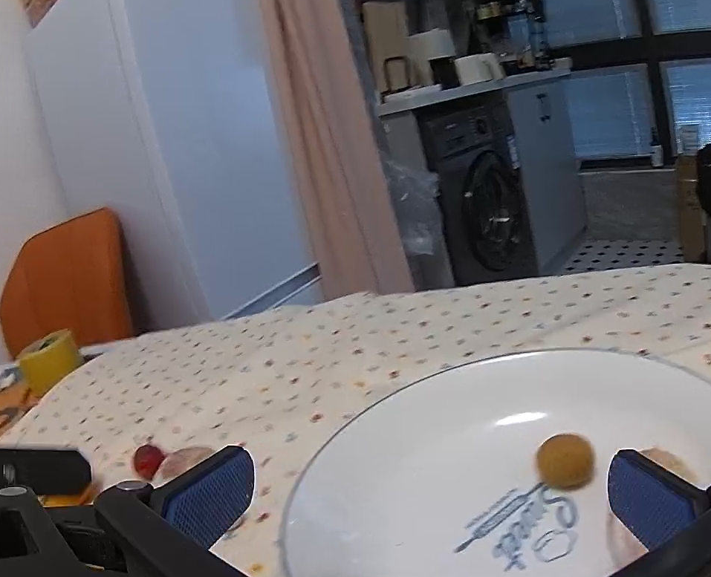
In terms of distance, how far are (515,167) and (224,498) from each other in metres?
2.09

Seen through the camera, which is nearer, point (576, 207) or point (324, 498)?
point (324, 498)

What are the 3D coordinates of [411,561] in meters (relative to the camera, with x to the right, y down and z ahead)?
(0.022, 0.119, 0.221)

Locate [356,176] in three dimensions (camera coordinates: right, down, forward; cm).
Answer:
(0.0, -27.5, 134.2)

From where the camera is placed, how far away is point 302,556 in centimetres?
20.4

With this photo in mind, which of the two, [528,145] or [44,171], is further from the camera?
[528,145]

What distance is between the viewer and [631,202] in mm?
2453

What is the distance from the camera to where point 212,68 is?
1.10 meters

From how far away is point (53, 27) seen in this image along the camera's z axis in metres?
1.10

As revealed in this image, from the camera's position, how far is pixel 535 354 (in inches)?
11.38

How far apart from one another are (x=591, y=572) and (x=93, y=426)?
428 millimetres

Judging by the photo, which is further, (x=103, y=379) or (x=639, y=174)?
(x=639, y=174)

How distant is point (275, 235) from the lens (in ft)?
4.09

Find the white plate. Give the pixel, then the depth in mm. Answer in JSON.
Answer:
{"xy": [383, 424], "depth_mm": 283}

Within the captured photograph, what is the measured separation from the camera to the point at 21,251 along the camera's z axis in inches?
49.87

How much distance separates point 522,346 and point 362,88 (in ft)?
3.55

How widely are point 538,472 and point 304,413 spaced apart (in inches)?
6.71

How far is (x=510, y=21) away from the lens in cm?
250.4

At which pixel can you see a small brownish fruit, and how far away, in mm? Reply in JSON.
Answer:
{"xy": [565, 461], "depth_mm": 229}
